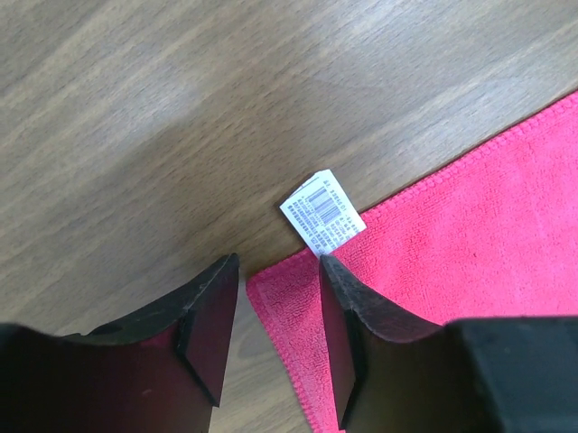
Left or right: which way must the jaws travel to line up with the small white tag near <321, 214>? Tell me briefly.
Right, as far as I can tell.
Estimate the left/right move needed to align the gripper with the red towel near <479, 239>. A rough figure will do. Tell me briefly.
About 4 inches to the right.
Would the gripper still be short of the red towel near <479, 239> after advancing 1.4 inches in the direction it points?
No.
